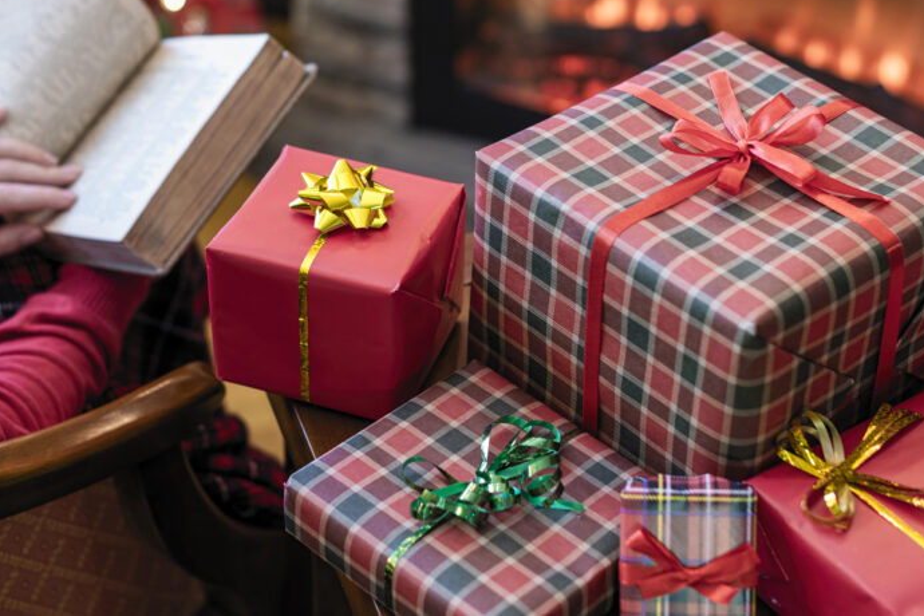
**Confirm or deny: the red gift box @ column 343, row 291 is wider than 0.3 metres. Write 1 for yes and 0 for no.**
0

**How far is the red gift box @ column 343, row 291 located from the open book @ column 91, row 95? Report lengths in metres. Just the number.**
0.40

